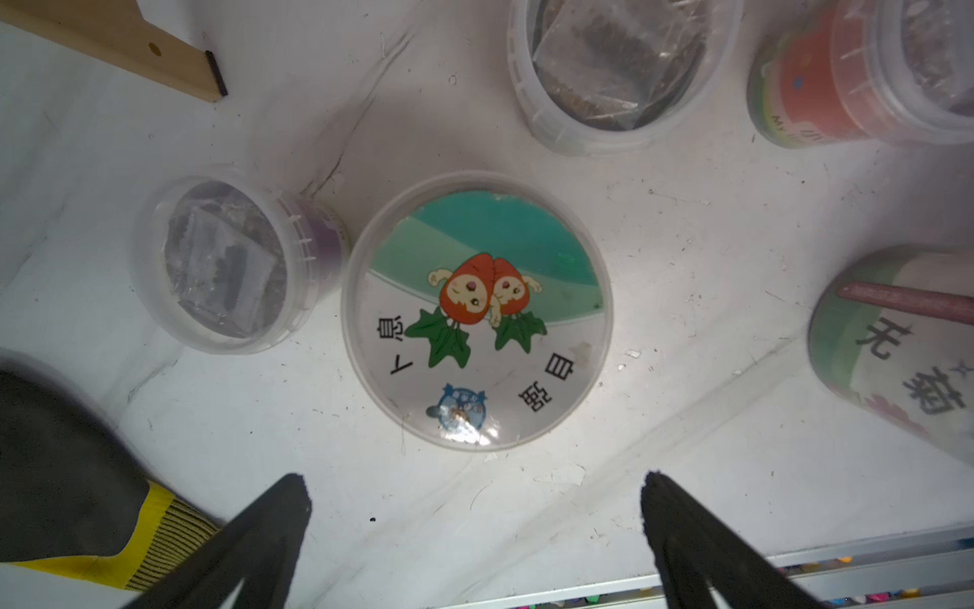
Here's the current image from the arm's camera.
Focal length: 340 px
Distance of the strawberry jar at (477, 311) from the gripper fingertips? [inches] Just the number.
1.9

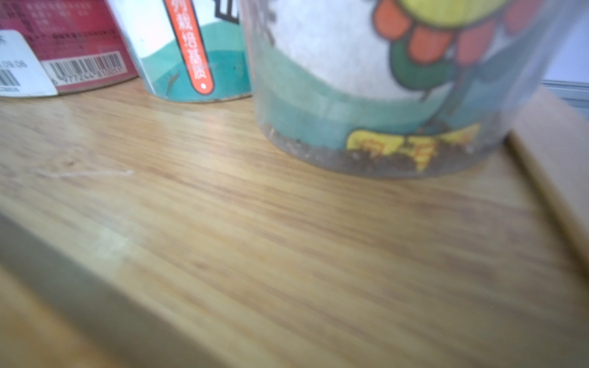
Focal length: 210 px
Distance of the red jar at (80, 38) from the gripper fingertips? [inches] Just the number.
6.1

